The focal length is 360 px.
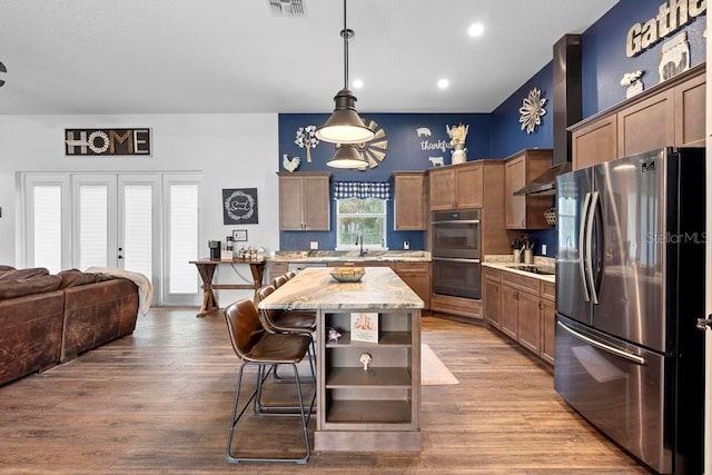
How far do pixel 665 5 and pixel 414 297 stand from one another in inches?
113

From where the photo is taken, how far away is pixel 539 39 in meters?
3.66

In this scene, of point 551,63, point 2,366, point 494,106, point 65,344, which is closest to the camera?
point 2,366

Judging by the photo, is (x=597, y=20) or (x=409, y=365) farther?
(x=597, y=20)

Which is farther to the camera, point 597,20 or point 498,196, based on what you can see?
point 498,196

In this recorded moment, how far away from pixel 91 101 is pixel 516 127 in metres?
6.21

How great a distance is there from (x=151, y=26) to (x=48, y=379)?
3.31 metres

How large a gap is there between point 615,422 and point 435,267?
129 inches

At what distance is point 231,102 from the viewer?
5.39 metres

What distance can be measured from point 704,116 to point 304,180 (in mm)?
4596

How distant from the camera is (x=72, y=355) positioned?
11.6 feet

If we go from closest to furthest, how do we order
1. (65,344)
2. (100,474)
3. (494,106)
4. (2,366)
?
(100,474) < (2,366) < (65,344) < (494,106)

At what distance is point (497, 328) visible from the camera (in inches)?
167

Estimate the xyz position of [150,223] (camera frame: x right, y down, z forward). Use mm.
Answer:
(-3428, -242, 5988)

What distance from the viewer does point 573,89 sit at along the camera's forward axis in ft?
12.0

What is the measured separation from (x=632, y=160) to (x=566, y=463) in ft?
5.54

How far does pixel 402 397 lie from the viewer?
2199 mm

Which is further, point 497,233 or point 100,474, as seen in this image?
point 497,233

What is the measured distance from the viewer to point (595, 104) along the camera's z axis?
3.46 metres

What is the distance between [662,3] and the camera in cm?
269

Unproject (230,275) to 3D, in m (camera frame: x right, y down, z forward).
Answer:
(-2.08, 0.63, 5.97)

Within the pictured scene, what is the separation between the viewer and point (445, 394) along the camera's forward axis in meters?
2.78

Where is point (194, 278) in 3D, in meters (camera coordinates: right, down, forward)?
(-2.70, 0.69, 5.98)
